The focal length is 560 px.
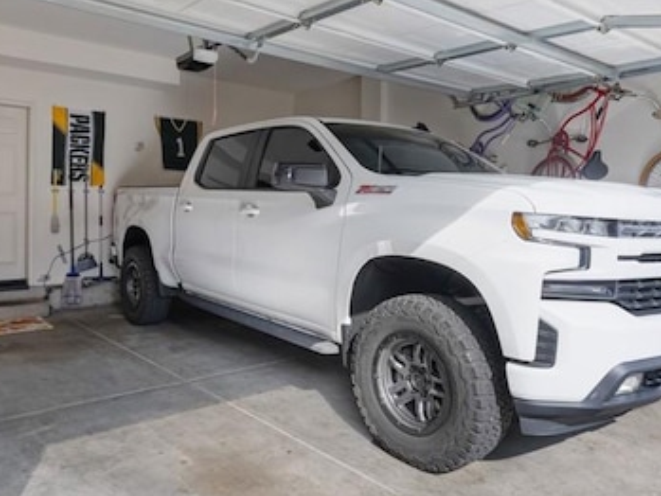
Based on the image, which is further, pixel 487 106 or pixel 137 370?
pixel 487 106

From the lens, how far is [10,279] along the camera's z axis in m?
6.17

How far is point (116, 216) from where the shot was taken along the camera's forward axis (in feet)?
19.3

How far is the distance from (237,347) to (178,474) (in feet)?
7.37

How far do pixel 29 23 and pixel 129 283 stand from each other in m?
2.79

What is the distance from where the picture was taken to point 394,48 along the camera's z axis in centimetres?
425

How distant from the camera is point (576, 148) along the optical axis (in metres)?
5.63

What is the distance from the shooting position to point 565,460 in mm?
3030

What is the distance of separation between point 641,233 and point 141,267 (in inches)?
166

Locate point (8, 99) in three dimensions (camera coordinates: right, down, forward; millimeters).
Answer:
(-3628, -1673, 5888)

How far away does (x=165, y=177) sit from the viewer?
24.1 ft

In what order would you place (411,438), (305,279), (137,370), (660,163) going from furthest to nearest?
(660,163) > (137,370) > (305,279) > (411,438)

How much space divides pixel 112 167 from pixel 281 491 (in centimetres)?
539

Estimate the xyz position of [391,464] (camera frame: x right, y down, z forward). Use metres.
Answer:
(0.29, 1.05, 2.85)

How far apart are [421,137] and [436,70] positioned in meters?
1.35

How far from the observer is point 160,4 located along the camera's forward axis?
3.31 meters

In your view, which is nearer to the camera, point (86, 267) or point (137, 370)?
point (137, 370)

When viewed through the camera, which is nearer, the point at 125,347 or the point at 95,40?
the point at 125,347

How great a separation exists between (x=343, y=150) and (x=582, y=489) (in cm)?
210

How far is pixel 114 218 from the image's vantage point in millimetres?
6060

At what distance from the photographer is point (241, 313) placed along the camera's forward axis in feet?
13.3

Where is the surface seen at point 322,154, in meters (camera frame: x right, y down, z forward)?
(-0.06, -0.60, 3.50)

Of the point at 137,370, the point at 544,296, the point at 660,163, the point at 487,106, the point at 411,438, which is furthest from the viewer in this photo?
the point at 487,106
